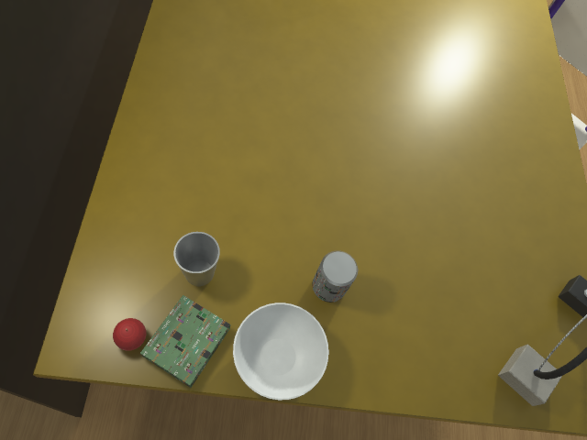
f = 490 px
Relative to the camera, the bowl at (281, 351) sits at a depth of 97.3 cm.
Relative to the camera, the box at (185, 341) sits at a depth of 93.3 cm.
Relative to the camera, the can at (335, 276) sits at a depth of 94.5 cm.
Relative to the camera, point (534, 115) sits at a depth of 134.9 cm.
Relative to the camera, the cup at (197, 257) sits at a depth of 102.7 cm.
